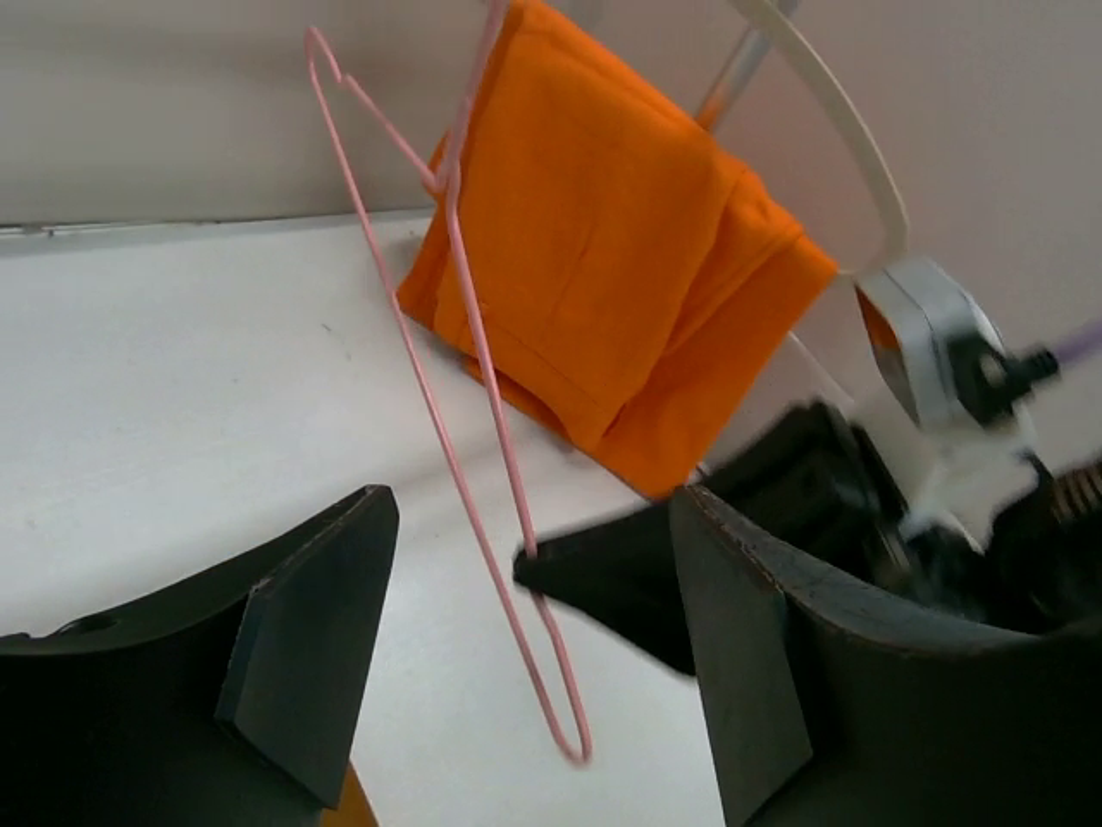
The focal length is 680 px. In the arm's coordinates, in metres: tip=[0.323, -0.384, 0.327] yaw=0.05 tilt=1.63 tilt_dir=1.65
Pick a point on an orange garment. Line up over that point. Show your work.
Orange garment: at (641, 271)
Going straight down, the gripper lands at: (283, 810)
Offset right in the picture ≈ 0.144 m
Offset up in the picture ≈ 0.340 m
Picture right, in the arm's axes = (cos(yaw), sin(yaw)) = (cos(0.05), sin(0.05)) = (0.999, 0.050)
Picture up, in the arm's axes = (-sin(yaw), cos(yaw)) = (-0.050, 0.999)
Move = offset right · picture right + offset up · picture up = 0.144 · (0.999, 0.050) + 0.340 · (-0.050, 0.999) = (0.127, 0.347) m
Goal = tip + move = (0.323, -0.384) + (0.127, 0.347) = (0.450, -0.037) m
Distance to move = √(0.127² + 0.347²) = 0.370 m
Already lined up (within 0.02 m)? 0.370 ≥ 0.02, so no
